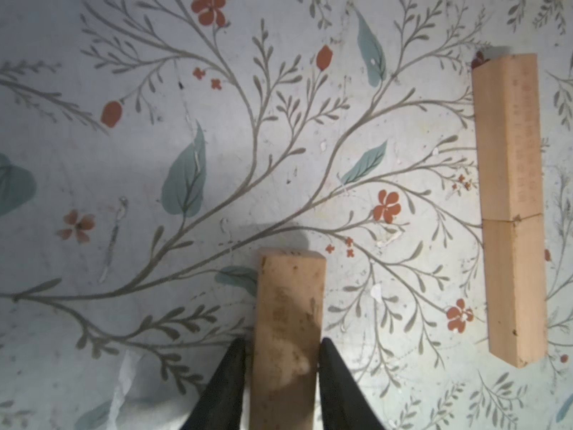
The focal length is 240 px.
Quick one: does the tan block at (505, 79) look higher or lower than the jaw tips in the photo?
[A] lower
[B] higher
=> B
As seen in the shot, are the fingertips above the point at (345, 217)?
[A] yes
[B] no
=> B
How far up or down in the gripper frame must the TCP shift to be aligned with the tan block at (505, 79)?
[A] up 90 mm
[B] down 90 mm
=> A
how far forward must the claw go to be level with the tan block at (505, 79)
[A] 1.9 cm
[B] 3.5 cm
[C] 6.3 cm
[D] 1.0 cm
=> C
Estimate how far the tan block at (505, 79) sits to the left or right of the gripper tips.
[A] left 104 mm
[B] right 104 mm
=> B
